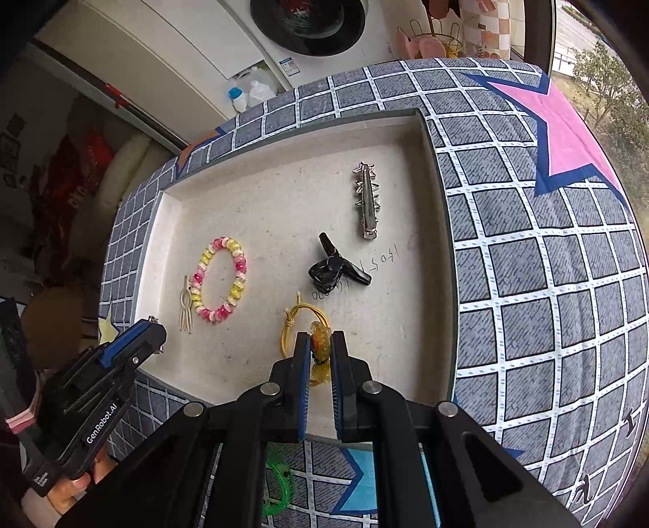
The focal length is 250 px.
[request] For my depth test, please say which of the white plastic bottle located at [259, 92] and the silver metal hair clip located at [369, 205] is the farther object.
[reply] white plastic bottle
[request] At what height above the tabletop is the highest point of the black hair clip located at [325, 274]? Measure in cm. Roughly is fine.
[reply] 2
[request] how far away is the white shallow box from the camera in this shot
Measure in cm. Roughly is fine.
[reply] 20
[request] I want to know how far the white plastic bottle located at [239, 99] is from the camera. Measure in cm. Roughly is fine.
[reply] 94
